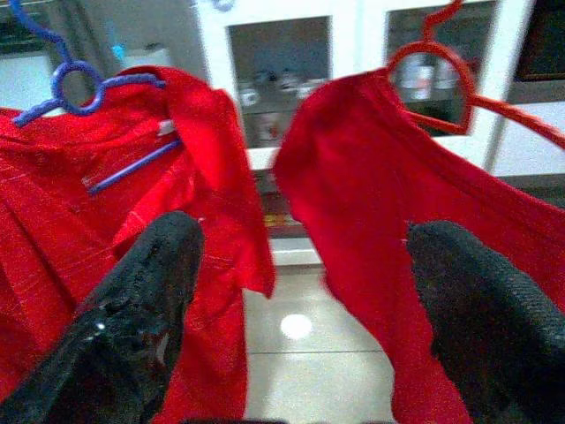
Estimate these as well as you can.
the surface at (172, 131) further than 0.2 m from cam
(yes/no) yes
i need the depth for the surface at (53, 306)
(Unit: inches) around 10.8 in
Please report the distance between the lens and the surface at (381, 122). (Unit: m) around 0.327 m
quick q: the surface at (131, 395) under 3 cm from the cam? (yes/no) no
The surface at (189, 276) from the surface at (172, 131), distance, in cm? around 35.3 cm
